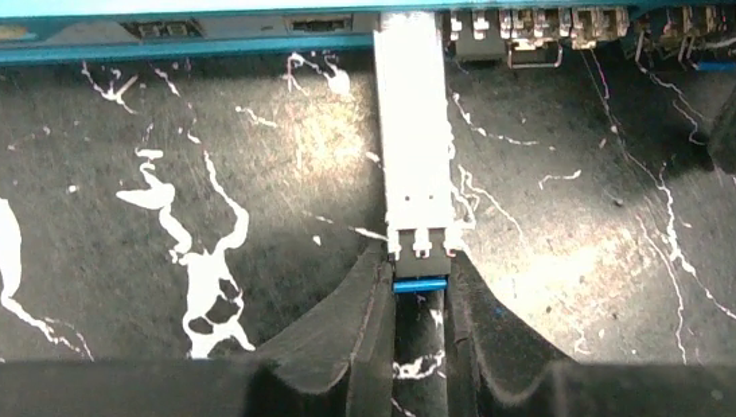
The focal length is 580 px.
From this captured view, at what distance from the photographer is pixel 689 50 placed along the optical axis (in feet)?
0.475

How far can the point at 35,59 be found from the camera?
0.493ft

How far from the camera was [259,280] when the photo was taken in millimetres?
158

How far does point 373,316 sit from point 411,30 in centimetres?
6.8

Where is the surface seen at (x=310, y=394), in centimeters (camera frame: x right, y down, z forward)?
(-0.4, 1.3, 4.3)

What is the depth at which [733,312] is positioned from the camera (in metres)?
0.165

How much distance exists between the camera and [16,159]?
0.510 ft

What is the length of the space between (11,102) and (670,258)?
184mm

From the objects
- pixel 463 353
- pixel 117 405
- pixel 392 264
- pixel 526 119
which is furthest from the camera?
pixel 526 119

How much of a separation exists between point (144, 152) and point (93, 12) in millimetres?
49

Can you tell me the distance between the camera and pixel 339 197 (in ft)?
0.522

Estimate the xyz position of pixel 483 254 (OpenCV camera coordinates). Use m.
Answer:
(0.033, 0.013, 0.161)

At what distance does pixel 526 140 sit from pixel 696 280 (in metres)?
0.067

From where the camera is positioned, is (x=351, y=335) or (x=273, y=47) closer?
(x=351, y=335)

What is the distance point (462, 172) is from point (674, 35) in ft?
0.212

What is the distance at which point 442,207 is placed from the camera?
5.28 inches

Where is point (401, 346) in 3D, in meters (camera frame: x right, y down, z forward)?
(0.010, 0.038, 0.160)

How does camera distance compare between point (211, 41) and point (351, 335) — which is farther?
point (211, 41)

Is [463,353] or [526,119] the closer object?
[463,353]

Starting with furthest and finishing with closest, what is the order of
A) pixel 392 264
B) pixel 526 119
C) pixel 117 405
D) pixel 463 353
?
pixel 526 119
pixel 392 264
pixel 463 353
pixel 117 405

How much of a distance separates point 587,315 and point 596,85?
6.7 centimetres

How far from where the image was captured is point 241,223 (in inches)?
6.22

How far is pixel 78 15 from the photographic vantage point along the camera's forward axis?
0.376ft
